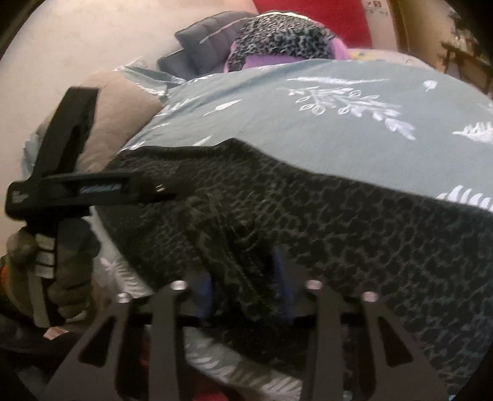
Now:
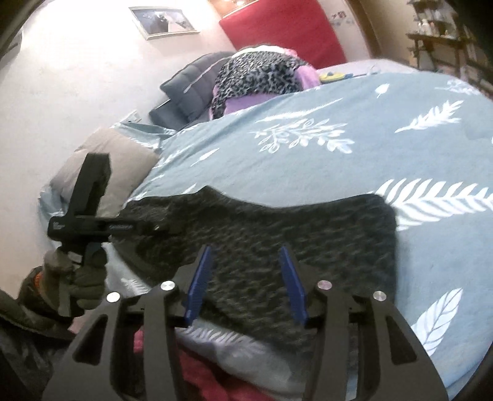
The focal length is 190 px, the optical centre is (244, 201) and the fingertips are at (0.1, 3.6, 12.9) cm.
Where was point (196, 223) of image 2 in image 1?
[215, 186]
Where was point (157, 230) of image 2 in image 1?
[160, 193]
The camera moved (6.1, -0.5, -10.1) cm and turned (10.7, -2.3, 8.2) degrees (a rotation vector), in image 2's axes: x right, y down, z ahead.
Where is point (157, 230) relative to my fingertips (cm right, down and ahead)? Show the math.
Same point in image 1: (160, 193)
Lens distortion: too large to triangulate
Estimated depth ≈ 22.3 cm
Right of the camera ≈ -11.2 cm
Down from the camera ≈ 3.8 cm
Offset = (right, down, depth) - fingertips = (-11.2, 3.8, 22.3) - (0.1, 3.6, 12.9) = (-11.3, 0.2, 9.4) cm
Between the fingers? no
